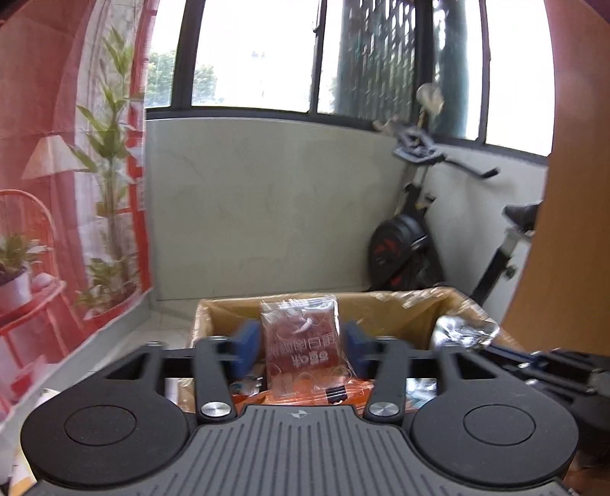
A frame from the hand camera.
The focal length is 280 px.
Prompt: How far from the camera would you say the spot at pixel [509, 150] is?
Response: About 0.90 metres from the camera.

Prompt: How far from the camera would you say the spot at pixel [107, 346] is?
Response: About 0.83 metres from the camera.

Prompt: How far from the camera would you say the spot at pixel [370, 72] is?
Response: About 1.34 metres from the camera.

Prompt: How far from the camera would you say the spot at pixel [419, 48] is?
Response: About 1.26 metres from the camera.

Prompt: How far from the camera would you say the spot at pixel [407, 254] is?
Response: About 1.10 metres from the camera.

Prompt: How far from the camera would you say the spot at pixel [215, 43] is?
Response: About 1.05 metres from the camera.

